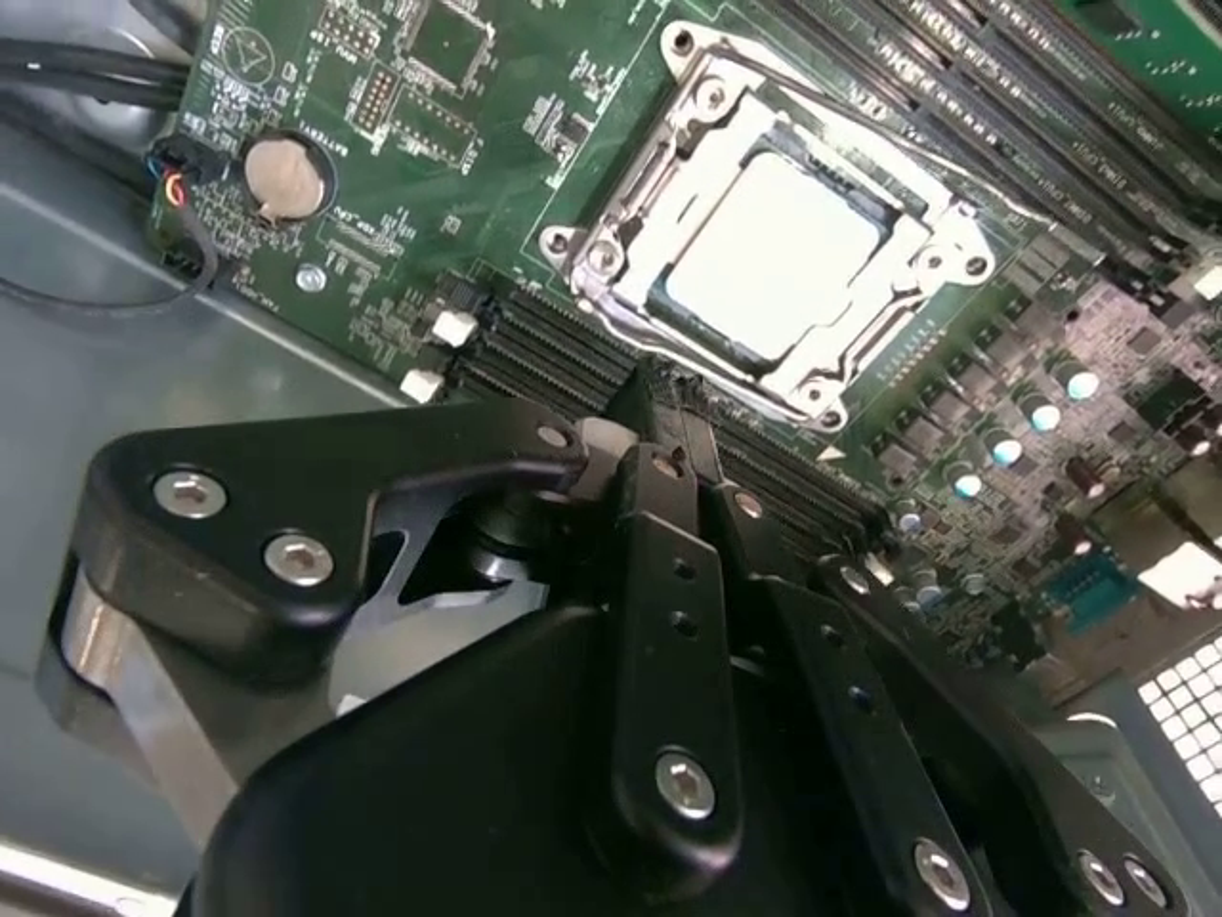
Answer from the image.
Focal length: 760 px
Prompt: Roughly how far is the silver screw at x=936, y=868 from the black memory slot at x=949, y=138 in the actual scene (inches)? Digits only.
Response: 6.6

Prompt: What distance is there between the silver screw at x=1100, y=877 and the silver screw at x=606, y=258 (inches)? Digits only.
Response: 6.3

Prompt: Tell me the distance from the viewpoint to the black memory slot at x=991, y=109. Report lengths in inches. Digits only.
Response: 6.9

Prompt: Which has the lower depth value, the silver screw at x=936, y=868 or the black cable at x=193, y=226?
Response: silver screw

